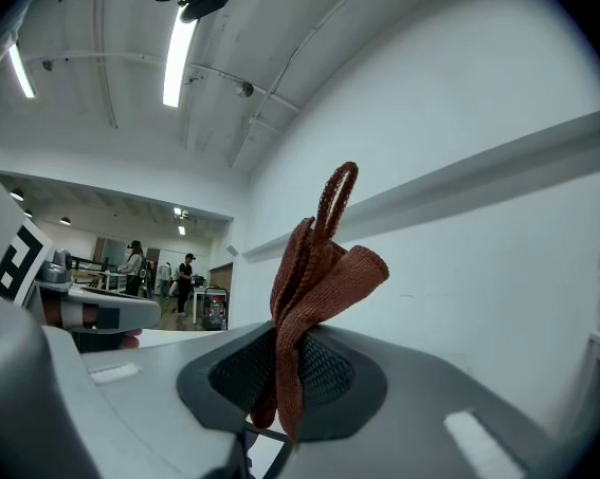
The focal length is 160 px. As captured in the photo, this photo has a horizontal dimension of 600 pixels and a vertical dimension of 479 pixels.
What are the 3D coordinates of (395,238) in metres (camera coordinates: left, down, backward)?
(-0.482, -0.008, -0.750)

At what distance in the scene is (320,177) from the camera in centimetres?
111.8

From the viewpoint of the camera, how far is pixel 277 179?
1.729m

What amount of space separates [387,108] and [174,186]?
2.746 metres

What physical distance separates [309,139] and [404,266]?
1.297m

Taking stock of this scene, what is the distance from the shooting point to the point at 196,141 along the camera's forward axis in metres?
2.130

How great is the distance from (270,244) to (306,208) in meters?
0.727

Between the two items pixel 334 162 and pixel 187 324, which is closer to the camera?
pixel 334 162

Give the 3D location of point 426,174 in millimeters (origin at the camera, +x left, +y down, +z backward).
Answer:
(-517, -264, -538)

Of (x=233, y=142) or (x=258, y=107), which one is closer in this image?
(x=258, y=107)

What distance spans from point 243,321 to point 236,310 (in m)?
0.207

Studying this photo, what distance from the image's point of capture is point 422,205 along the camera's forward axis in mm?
656

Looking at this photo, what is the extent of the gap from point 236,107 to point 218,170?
1135 millimetres

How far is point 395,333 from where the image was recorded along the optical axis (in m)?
0.634

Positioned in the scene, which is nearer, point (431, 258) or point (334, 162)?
point (431, 258)

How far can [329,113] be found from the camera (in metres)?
1.150

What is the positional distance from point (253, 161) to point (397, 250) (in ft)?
8.449

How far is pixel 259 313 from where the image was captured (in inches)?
71.95

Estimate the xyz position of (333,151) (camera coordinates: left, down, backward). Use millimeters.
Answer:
(-241, -615, -1041)

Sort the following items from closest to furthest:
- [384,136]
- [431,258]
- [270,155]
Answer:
[431,258] → [384,136] → [270,155]

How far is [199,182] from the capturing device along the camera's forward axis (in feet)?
7.389

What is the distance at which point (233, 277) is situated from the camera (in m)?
2.437

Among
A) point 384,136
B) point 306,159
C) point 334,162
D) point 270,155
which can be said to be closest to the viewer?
point 384,136
